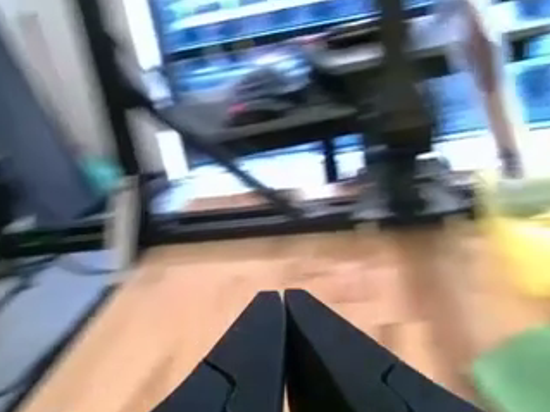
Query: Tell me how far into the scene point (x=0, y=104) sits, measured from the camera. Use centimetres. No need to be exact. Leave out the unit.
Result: 287
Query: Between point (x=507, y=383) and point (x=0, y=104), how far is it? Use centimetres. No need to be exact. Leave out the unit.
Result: 301
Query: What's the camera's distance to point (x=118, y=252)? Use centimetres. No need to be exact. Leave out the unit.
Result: 72
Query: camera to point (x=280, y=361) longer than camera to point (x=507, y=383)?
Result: nope
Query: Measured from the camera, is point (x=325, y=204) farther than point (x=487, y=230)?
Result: yep
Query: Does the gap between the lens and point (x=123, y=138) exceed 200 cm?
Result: nope
